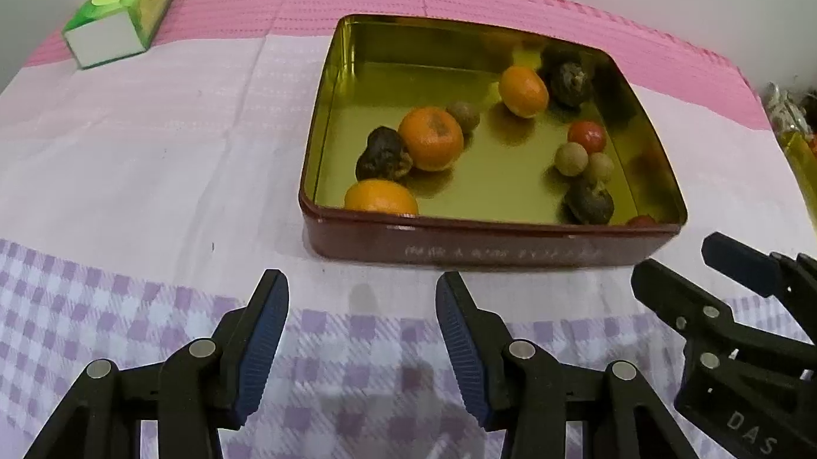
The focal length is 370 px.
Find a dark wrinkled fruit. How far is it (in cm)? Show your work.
Pixel: (386, 158)
Edge pixels: (362, 153), (408, 153)
Size in pixels = 408 − 362 = 46 px
Actual size ≈ 2.6 cm
Depth = focal length × actual size ÷ size in pixels = 370 × 2.6 ÷ 46 = 20.9 cm
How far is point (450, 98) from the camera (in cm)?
27.5
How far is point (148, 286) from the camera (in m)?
0.188
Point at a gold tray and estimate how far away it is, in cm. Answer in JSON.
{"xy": [494, 208], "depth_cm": 22.0}
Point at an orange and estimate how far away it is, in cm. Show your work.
Pixel: (432, 137)
Edge pixels: (418, 107), (447, 167)
Size in pixels = √((447 − 418)² + (167 − 107)²) = 67 px
Actual size ≈ 4.1 cm
Depth = focal length × actual size ÷ size in pixels = 370 × 4.1 ÷ 67 = 22.6 cm
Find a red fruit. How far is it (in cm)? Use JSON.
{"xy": [583, 132], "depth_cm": 22.6}
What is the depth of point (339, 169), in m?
0.236
